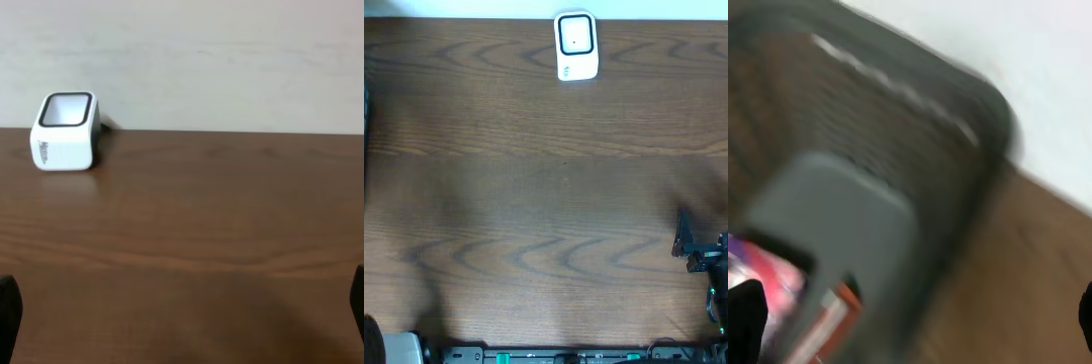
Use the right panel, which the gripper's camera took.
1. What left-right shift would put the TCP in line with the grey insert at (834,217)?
13.0 centimeters left
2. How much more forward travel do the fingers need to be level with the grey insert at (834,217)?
34.2 centimeters
